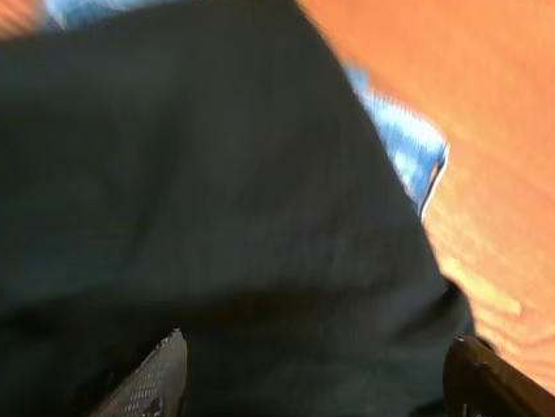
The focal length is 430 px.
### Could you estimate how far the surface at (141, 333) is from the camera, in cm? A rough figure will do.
It's 21 cm away.

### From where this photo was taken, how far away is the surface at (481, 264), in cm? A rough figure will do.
The surface at (481, 264) sits about 28 cm away.

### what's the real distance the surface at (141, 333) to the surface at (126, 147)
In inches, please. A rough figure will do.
My estimate is 4 in.

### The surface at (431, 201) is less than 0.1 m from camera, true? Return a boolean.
False

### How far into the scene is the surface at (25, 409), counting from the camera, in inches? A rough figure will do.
Around 8 in.

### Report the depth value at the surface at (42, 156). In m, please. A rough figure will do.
Somewhere near 0.21 m.

